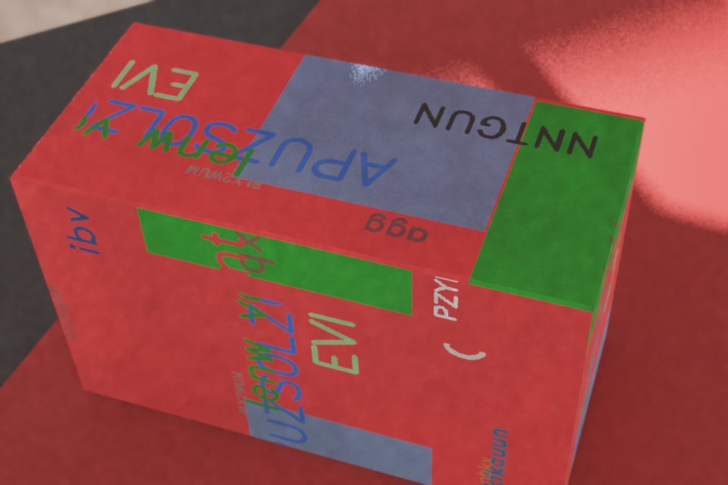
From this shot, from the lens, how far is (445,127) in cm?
25.7

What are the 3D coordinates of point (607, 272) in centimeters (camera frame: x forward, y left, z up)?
(24.3, -5.1, -0.6)

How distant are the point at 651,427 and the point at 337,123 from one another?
113 millimetres

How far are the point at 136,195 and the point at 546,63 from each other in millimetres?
196

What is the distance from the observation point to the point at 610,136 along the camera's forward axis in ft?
0.832

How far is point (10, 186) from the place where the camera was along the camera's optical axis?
38.5 centimetres

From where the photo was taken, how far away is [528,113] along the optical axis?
0.852 ft

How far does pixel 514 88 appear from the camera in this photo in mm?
390

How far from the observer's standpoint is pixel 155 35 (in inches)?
11.22

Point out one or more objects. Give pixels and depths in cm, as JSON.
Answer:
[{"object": "box", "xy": [335, 253], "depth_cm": 23.3}]

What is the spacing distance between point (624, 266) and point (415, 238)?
4.64 inches

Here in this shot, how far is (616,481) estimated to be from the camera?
11.18 inches

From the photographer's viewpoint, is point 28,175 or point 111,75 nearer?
point 28,175

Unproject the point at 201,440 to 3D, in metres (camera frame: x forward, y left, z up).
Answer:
(0.296, 0.042, -0.051)

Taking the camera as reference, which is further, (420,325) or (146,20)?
(146,20)

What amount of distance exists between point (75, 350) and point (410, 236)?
10.6 centimetres

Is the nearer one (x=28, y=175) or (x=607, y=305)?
(x=28, y=175)

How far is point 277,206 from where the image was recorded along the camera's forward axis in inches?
9.52
